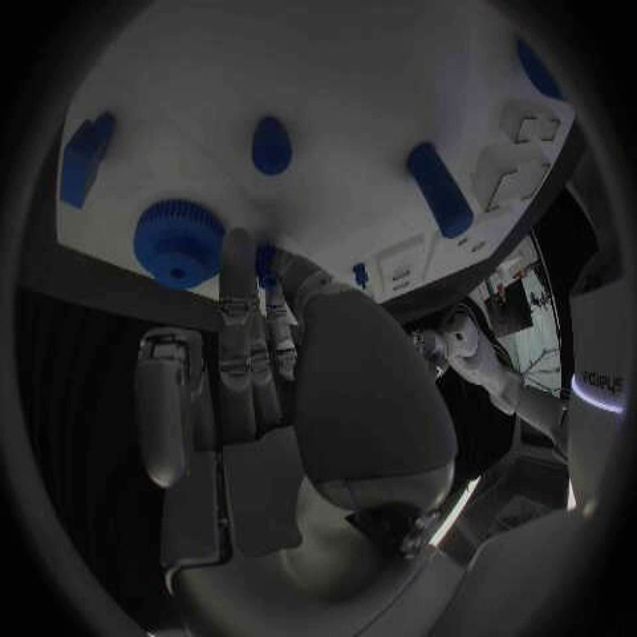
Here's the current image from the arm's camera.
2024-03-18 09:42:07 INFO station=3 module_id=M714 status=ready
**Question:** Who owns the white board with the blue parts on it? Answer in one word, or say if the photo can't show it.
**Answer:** Unknown

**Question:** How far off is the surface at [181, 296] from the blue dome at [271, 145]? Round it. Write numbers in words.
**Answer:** seven inches

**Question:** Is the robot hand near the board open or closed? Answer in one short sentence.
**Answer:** The hand is partly closed, with its fingertips near a small blue part.

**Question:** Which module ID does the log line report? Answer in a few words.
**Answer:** Module ID M714

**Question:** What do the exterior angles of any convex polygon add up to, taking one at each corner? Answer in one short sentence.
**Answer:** They add up to 360 degrees.

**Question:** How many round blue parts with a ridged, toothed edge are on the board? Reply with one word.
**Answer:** One

